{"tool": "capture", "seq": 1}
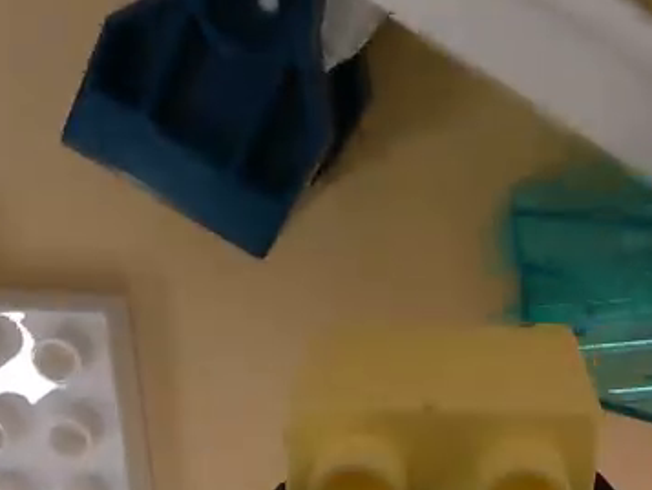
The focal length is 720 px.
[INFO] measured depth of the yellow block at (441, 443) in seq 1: 7.3 cm
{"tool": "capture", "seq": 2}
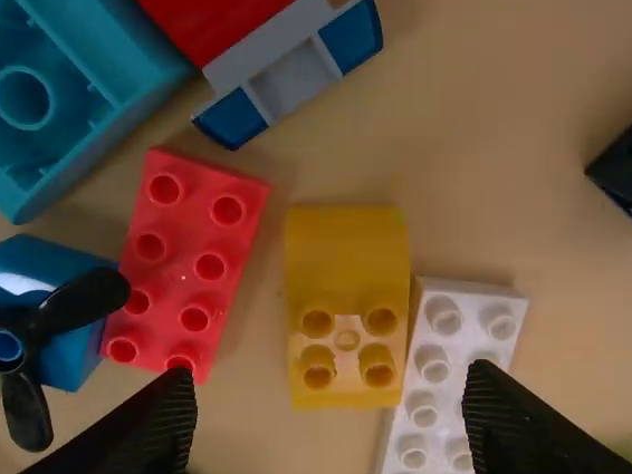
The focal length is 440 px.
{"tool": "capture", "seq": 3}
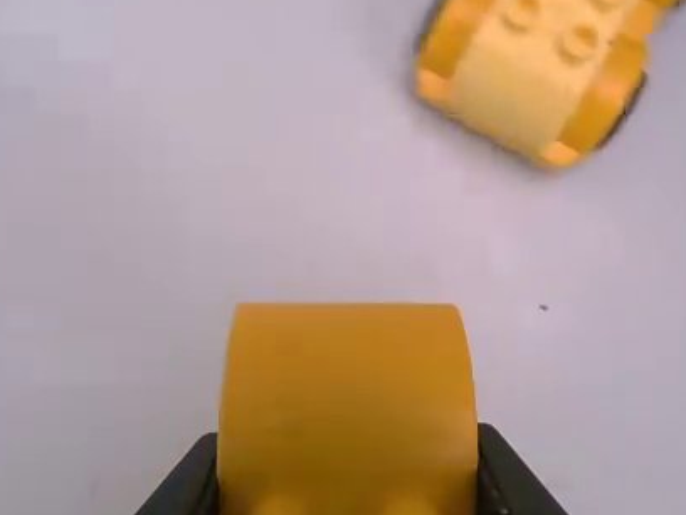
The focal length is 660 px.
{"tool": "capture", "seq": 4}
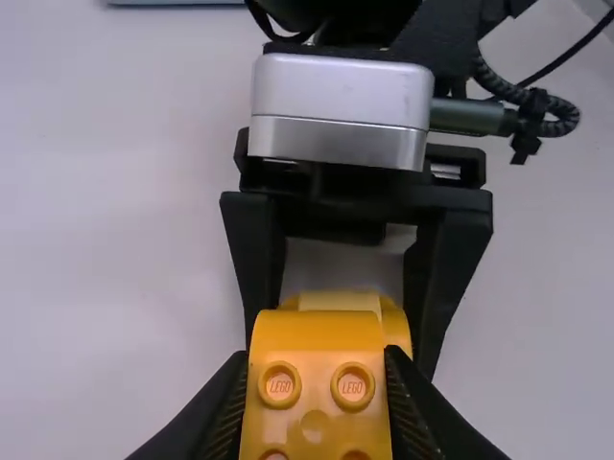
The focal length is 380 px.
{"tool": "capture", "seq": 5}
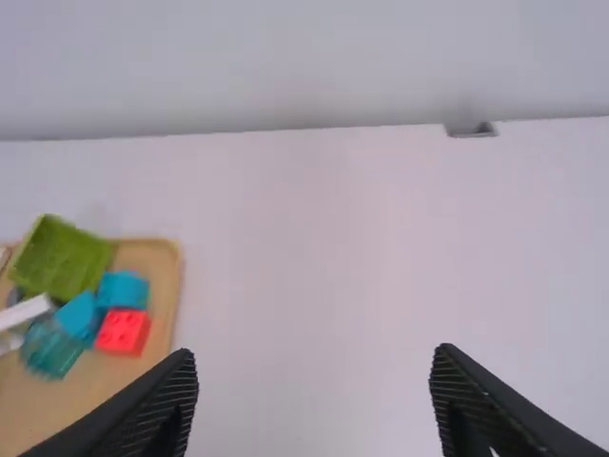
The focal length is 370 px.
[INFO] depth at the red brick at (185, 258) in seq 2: 11.9 cm
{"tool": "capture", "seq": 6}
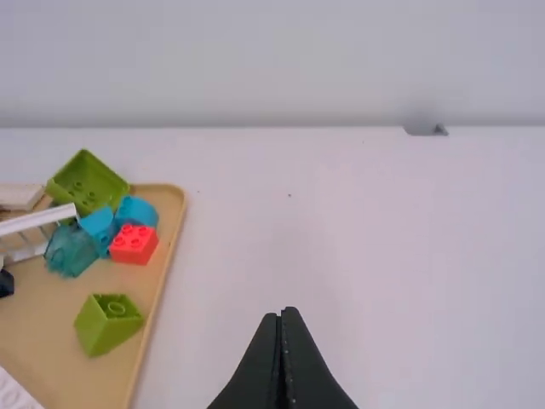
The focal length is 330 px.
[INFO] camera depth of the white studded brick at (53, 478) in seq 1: 14.7 cm
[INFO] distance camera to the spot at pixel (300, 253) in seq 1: 13.6 cm
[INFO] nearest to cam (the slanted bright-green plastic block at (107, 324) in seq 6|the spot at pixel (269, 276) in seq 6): the slanted bright-green plastic block at (107, 324) in seq 6
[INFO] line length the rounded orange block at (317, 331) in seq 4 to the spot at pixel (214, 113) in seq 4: 22.5 cm
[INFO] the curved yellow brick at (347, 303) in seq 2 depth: 11.3 cm
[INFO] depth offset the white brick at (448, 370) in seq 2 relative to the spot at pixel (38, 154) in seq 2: 2.7 cm
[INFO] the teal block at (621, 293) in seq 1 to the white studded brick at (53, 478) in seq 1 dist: 11.4 cm
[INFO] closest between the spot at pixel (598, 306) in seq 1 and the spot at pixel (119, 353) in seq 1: the spot at pixel (598, 306) in seq 1
